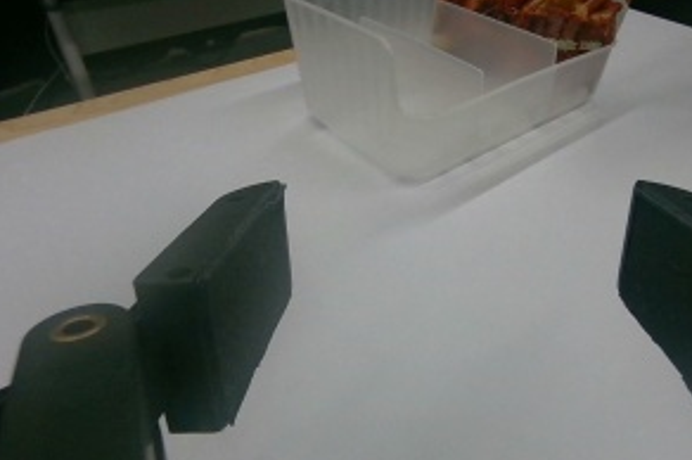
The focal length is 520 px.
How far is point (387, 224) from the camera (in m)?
0.300
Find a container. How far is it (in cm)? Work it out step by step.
Position in the image: (432, 81)
Edge pixels: (303, 93), (544, 39)
Apparent size = sqrt((544 - 303)^2 + (93 - 39)^2) = 247 px
Real size: about 17.5 cm
Distance = focal length * real size / apparent size = 520 * 17.5 / 247 = 36.8 cm
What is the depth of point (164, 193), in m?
0.313
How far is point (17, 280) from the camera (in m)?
0.250
